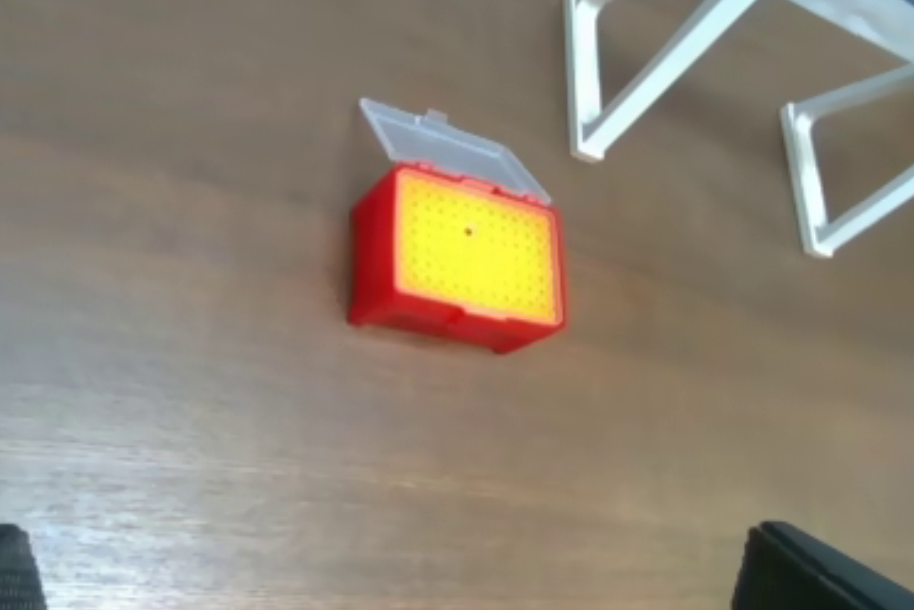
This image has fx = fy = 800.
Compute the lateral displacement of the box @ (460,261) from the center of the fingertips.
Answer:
right 31 mm
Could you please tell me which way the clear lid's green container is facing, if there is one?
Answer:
The container with the clear lid is actually red with a yellow top, not green, and its yellow top faces the camera.
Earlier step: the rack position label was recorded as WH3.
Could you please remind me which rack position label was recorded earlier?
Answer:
The recorded rack position label was WH3.
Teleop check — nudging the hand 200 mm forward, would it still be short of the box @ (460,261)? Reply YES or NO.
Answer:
YES
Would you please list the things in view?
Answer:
Red and yellow box with a clear lid, silver metal frame pieces, dark gripper fingers, brown wooden surface.
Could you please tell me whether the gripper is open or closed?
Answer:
The gripper is open, with its fingers wide apart.
